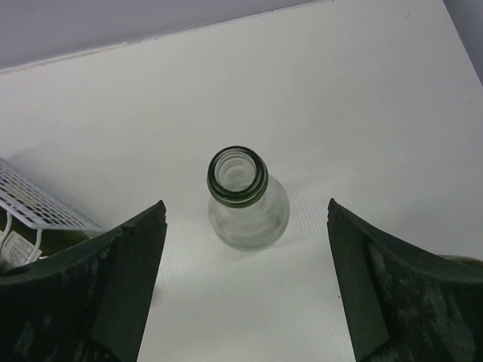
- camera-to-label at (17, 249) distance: 36 cm.
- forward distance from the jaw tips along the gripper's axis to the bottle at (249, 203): 1 cm.
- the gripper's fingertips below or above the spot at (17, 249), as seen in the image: Above.
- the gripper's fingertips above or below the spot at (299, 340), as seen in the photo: Above.
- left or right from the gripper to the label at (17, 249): Left.
